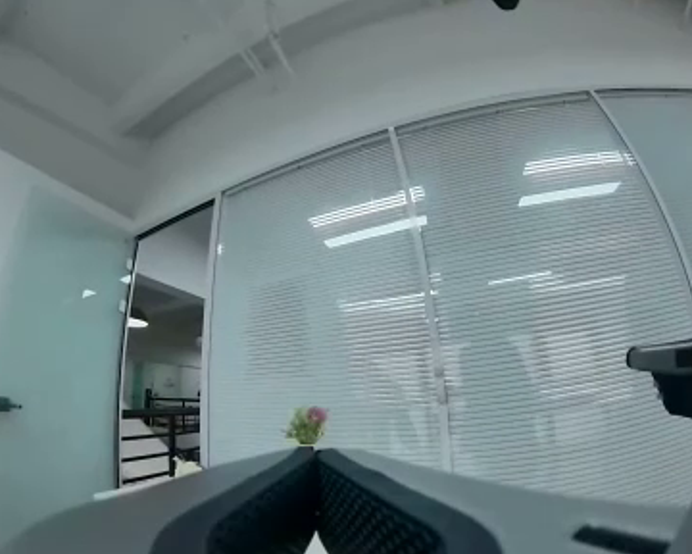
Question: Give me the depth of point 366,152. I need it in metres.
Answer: Approx. 1.565 m.

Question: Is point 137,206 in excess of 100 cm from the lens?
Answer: Yep.

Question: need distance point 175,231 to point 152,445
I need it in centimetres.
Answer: Approx. 203.7 cm.

